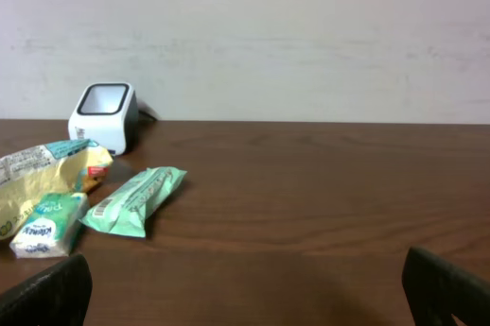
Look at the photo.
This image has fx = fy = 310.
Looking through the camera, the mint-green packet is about 33.9 centimeters away.
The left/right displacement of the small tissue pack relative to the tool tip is 19.9 centimeters left.
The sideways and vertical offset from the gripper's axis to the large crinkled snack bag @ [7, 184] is 25.2 centimeters left and 7.9 centimeters down.
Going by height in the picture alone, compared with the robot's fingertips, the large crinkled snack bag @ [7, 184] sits higher.
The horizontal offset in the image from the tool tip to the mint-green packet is 11.8 centimeters left.
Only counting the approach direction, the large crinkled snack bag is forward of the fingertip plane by 21.5 centimeters.
